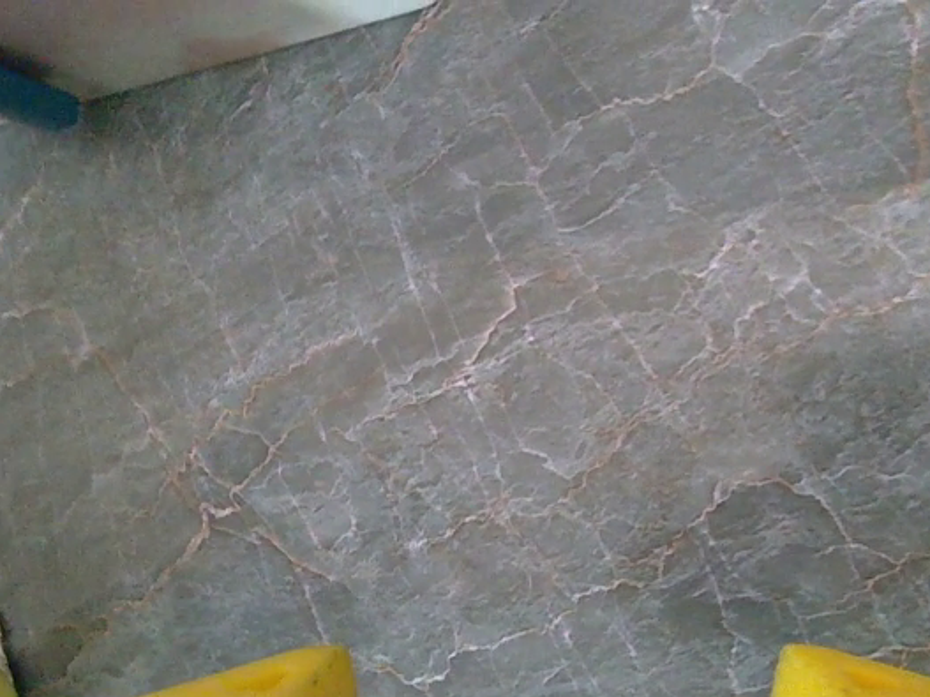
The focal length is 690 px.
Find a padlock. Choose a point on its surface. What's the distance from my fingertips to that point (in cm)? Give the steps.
Where the fingertips would meet: pixel (564, 677), depth ≈ 9.3 cm
Padlock: pixel (29, 97), depth ≈ 16.9 cm
Forward = object depth - fingertip depth = 16.9 - 9.3 = 7.6 cm
Right of the fingertips ≈ -13.2 cm
Down from the fingertips ≈ -11.4 cm
Total distance = √(forward² + right² + down²) = √(7.6² + (-13.2)² + (-11.4)²) = 19.0 cm
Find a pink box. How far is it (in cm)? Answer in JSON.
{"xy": [184, 32], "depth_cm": 15.9}
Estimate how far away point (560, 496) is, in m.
0.14
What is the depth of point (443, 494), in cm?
15.4
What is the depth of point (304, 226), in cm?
16.7
